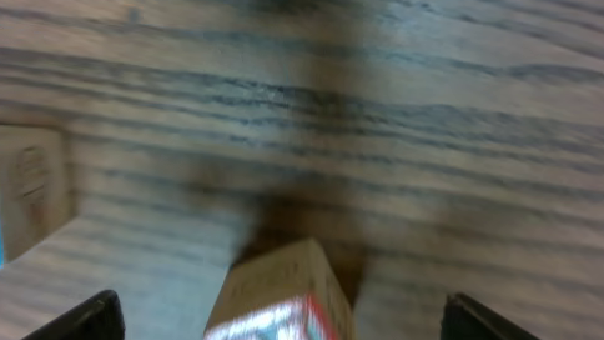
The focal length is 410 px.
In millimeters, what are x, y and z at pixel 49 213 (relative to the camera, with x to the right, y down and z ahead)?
(-70, 12, 108)

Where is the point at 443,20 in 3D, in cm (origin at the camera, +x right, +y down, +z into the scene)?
(3.5, -3.7, 10.1)

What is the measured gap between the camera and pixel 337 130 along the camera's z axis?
0.360ft

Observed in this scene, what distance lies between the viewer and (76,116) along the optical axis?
111mm

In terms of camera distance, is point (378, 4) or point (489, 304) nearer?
point (378, 4)

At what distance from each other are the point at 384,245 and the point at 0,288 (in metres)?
0.125

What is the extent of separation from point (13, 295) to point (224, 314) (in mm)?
83

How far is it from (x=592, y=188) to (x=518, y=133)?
0.084 feet

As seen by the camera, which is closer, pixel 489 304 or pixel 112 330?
pixel 112 330

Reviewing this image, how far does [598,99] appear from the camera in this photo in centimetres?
10.5

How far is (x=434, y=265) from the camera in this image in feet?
0.392

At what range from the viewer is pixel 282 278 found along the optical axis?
0.335 ft

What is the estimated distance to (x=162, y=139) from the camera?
4.42 inches

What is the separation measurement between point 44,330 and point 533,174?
119mm

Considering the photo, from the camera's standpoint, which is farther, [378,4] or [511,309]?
[511,309]

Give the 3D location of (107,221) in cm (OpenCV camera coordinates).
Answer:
(-5.9, 1.6, 12.0)

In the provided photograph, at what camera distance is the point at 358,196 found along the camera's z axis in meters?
0.115

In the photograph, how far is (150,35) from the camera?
0.105 metres

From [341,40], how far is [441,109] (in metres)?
0.032

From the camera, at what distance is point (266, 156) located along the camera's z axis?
4.43 inches
